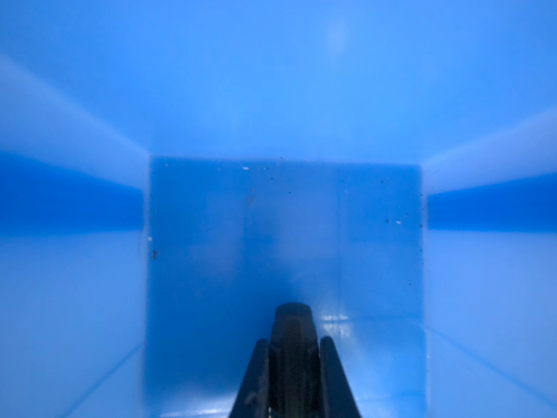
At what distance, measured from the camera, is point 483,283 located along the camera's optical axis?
0.263 ft

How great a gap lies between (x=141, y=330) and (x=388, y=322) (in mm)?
108

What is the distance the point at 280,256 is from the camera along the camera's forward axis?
0.358ft

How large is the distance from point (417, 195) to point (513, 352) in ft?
0.212

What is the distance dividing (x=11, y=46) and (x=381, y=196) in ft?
0.393

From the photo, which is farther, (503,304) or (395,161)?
(395,161)

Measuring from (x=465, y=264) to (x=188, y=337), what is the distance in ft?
0.385

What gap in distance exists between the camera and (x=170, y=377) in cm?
10.4

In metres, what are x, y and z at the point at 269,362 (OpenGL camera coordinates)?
(-0.003, -0.046, -0.075)

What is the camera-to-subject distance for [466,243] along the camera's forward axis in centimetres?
8.7

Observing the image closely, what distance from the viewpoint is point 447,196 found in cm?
9.6

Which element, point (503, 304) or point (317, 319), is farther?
point (317, 319)

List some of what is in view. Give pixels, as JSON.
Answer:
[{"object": "bin", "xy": [289, 90]}]

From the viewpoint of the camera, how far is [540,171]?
0.062 m

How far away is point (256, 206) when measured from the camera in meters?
0.110

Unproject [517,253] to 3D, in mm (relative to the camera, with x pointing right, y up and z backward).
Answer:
(74, -13, -69)

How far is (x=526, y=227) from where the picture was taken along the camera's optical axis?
0.066 metres
